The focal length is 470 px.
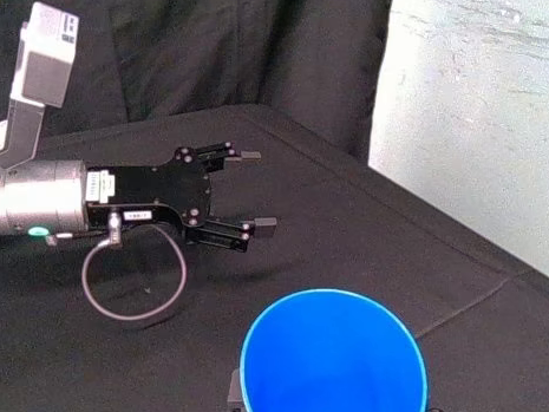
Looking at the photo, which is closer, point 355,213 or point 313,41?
point 355,213

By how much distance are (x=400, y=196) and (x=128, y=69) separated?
0.470 metres

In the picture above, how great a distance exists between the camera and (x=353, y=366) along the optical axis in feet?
0.580

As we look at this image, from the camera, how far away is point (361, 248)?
504 millimetres

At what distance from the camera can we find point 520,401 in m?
0.337

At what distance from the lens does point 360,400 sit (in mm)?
179

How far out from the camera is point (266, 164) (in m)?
0.672

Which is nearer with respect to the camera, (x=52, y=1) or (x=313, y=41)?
(x=52, y=1)

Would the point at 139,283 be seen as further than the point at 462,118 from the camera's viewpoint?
No

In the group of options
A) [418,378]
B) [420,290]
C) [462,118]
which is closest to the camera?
[418,378]

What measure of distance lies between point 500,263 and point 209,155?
32.3 cm

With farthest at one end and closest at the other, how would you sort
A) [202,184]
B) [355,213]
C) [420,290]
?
1. [355,213]
2. [420,290]
3. [202,184]

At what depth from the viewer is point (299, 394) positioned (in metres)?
0.185

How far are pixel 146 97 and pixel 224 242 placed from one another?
1.628ft

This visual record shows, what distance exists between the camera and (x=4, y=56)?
675mm

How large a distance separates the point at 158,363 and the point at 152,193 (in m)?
0.137

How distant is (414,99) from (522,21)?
0.253 m

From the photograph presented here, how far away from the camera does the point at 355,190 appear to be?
0.612 meters

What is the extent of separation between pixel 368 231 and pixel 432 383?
0.690ft

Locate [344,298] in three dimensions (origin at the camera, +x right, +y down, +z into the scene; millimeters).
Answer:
(26, 34, 169)

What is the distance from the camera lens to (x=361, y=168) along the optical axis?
66.8 centimetres

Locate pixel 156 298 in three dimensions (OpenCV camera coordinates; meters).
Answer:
(-0.110, 0.086, 0.433)

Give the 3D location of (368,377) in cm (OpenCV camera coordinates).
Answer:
(3.7, 6.6, 17.4)
